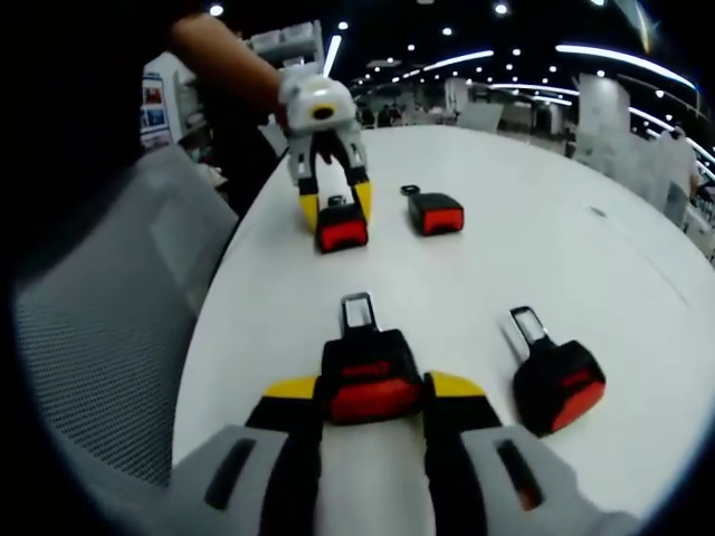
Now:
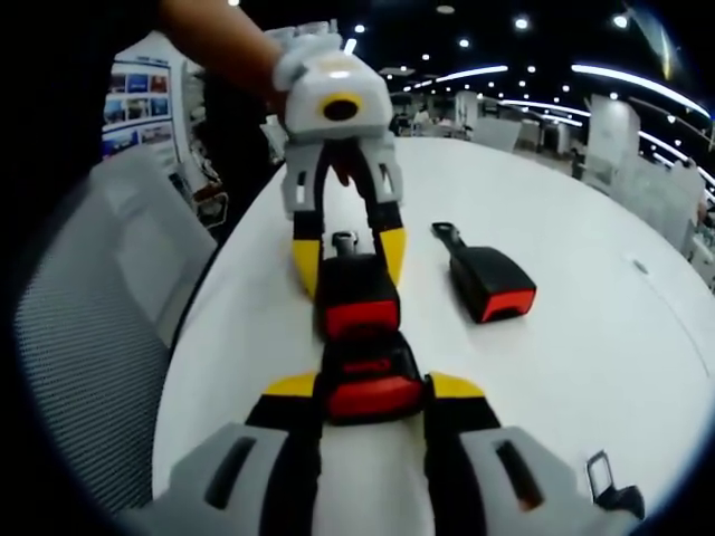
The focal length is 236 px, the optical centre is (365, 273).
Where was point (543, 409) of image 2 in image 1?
[475, 283]
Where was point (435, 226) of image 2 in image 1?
[403, 188]
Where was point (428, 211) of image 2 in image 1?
[401, 180]
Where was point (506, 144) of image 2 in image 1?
[490, 126]
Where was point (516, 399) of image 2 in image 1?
[451, 276]
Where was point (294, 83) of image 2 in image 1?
[292, 98]
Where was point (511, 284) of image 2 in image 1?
[443, 207]
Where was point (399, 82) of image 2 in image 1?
[387, 73]
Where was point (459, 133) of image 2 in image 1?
[450, 119]
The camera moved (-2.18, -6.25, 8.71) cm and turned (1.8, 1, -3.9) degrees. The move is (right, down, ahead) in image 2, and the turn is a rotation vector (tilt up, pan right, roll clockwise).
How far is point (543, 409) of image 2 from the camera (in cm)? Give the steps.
Same point in image 1: (475, 283)
Lens distortion: too large to triangulate
Depth ≈ 9.5 cm
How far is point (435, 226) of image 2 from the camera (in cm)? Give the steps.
Same point in image 1: (403, 188)
Lens distortion: small
Corrected for the turn = (403, 188) rotated by (-1.8, -1, 3.9) degrees = (404, 199)
Disparity in x = 404 - 435 = -31 px
Pixels from centre = 404 - 365 = 39 px
Depth = (focal length · move right - pixels from centre · move ahead) / disparity = (236 · (-2.18) - 39 · 8.71) / (-31) = (-514.48 - 339.69) / (-31) = -854.17 / (-31) = 27.6 cm
